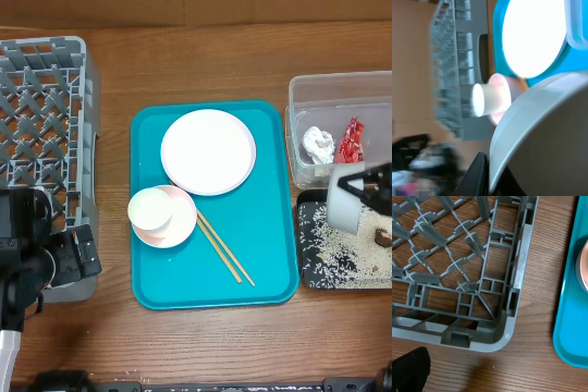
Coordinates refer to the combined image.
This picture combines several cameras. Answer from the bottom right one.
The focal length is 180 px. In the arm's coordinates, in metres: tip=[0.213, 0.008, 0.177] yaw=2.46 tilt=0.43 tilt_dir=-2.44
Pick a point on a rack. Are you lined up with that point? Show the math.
Rack: pixel (449, 278)
Going straight down, the gripper lands at: (506, 326)
Gap right in the picture ≈ -0.084 m
Gap up in the picture ≈ 0.053 m
Picture right, in the arm's axes = (cos(yaw), sin(yaw)) = (cos(2.46), sin(2.46)) = (-0.777, 0.630)
Picture up, in the arm's axes = (-sin(yaw), cos(yaw)) = (-0.630, -0.777)
Move = gap right * picture right + gap up * picture up = -0.084 * (-0.777, 0.630) + 0.053 * (-0.630, -0.777) = (0.032, -0.094) m
New position = tip + move = (0.213, 0.008) + (0.032, -0.094) = (0.245, -0.086) m
Distance to move = sqrt(0.032^2 + (-0.094)^2) = 0.099 m
Lined up (within 0.02 m)? 0.099 >= 0.02, so no
